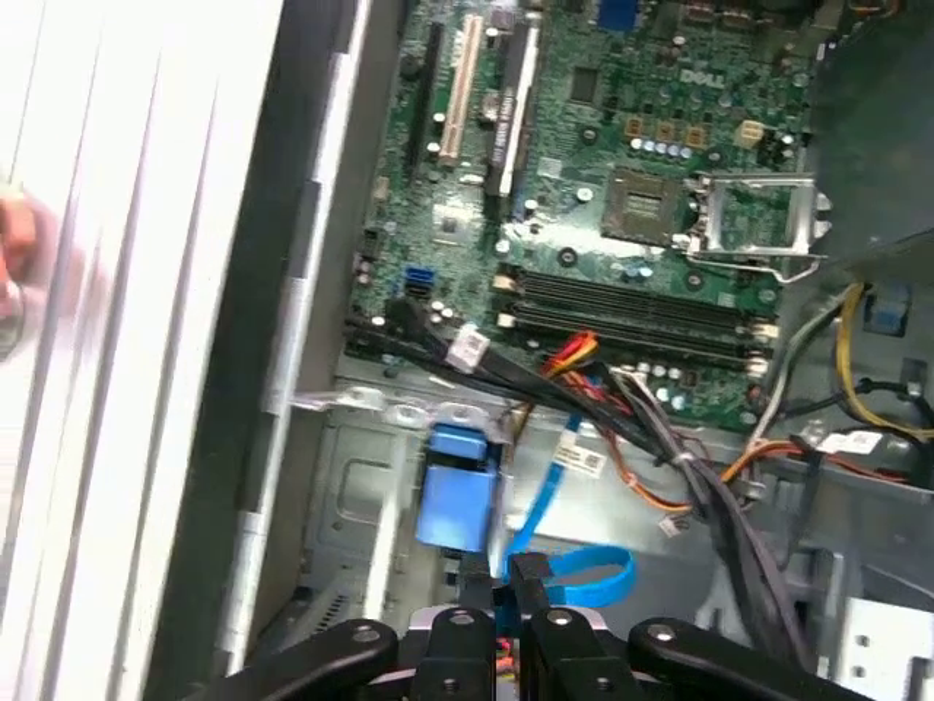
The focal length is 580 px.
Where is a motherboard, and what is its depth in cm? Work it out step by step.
Pixel: (642, 175)
Edges: (379, 167), (815, 218)
Apparent size = sqrt((815 - 379)**2 + (218 - 167)**2) = 439 px
Real size ~ 24.7 cm
Depth = focal length * real size / apparent size = 580 * 24.7 / 439 = 32.6 cm
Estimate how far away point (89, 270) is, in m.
0.36
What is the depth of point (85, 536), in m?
0.36
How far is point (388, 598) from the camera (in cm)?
19.9
